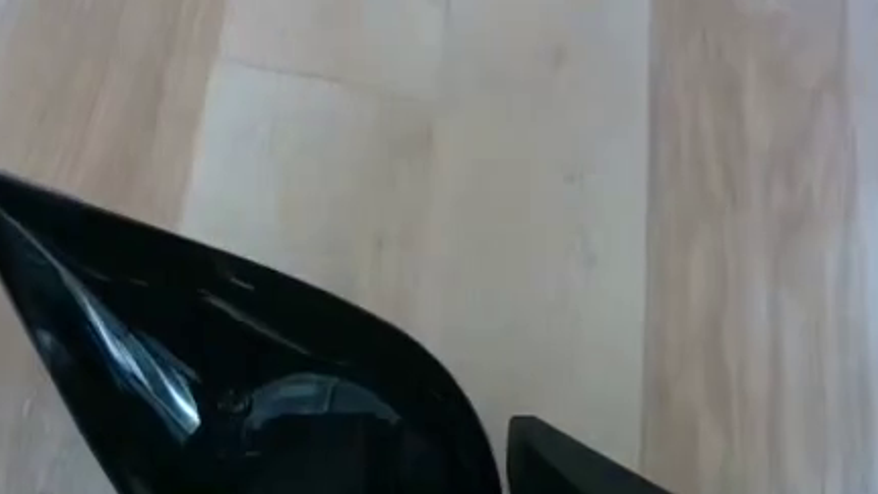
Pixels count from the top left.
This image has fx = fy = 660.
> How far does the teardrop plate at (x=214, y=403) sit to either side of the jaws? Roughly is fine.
That's 0.03 meters to the left.
